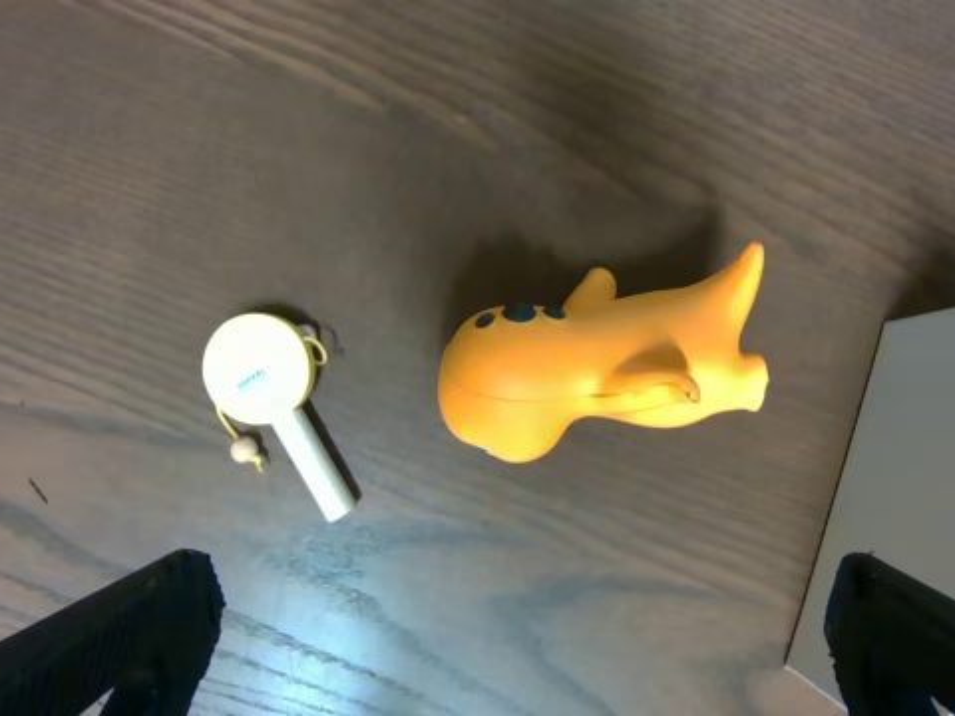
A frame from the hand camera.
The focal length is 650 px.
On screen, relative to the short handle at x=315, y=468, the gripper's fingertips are lower.
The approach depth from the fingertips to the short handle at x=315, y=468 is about 170 millimetres.
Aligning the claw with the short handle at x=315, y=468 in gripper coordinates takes 90 millimetres left and 101 millimetres down.
